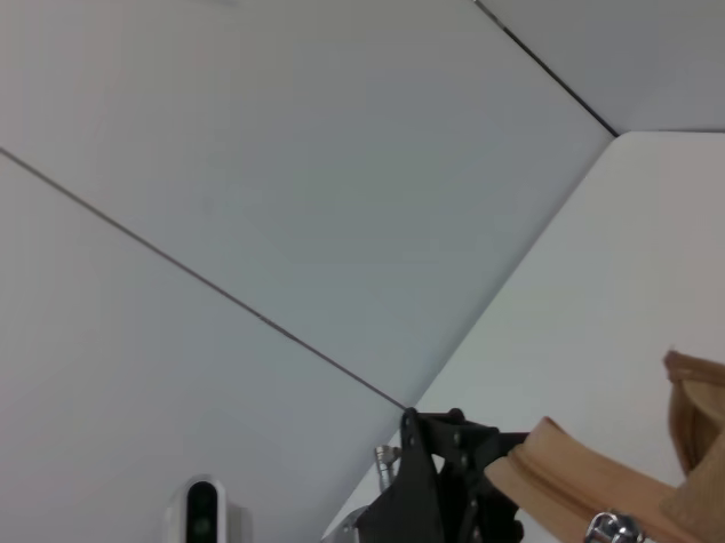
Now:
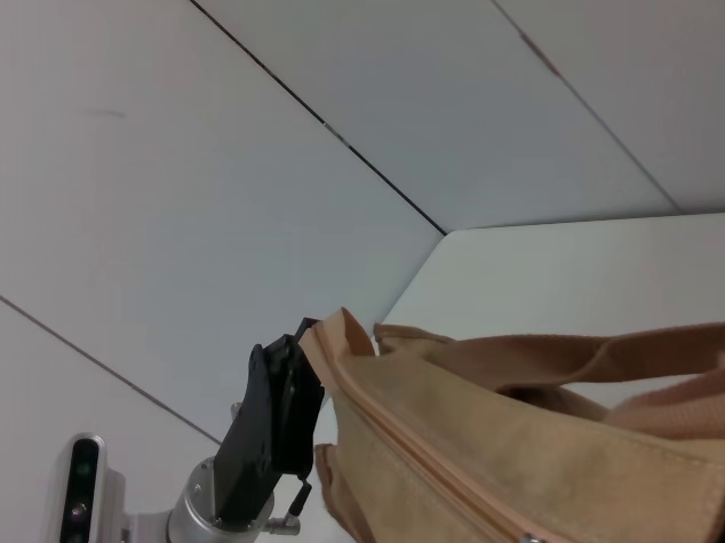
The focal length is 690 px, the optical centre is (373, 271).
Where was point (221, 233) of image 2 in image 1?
[351, 144]
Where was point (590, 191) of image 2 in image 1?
out of view
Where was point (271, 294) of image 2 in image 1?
[408, 213]
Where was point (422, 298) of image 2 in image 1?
[590, 220]
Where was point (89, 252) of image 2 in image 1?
[208, 171]
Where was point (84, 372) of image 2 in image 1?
[210, 303]
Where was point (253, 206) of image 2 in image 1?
[387, 109]
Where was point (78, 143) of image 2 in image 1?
[187, 41]
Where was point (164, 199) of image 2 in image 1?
[286, 106]
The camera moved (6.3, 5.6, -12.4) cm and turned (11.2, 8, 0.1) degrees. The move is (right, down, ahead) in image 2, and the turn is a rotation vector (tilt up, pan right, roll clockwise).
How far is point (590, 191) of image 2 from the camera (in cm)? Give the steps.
In image 1: out of view, so can't triangulate
Estimated depth ≈ 67.3 cm
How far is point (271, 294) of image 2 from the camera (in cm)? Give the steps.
In image 1: (408, 213)
Lens distortion: small
With the camera's turn undone = (408, 213) rotated by (-11.2, -8, -0.1) degrees = (311, 349)
Parallax in y = 349 − 294 = 55 px
Pixels from centre = 349 − 271 = 78 px
Depth = (focal length × move down − pixels from centre × move ahead) ÷ parallax = (690 × 5.6 − 78 × (-12.4)) ÷ 55 = (3864 − (-967.2)) ÷ 55 = 4831.2 ÷ 55 = 87.8 cm
